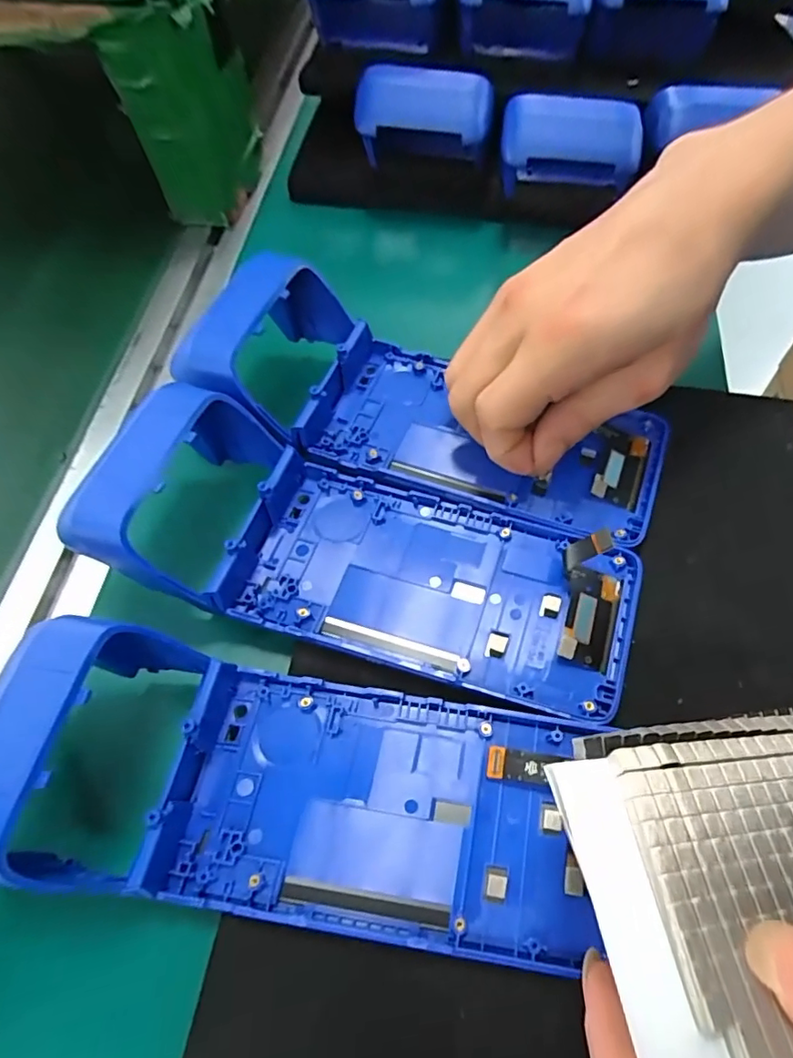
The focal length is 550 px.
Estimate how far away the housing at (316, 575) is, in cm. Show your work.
Edges: (100, 458), (628, 663)
Actual span ≈ 22.6 cm
Span in the image = √((628 − 100)² + (663 − 458)²) = 566 px
Distance from the camera = focal length × actual span ÷ span in the image = 550 × 22.6 ÷ 566 = 22.0 cm
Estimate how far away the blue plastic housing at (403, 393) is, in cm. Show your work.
Edges: (204, 317), (652, 513)
Actual span ≈ 23.3 cm
Span in the image = √((652 − 204)² + (513 − 317)²) = 489 px
Distance from the camera = focal length × actual span ÷ span in the image = 550 × 23.3 ÷ 489 = 26.2 cm
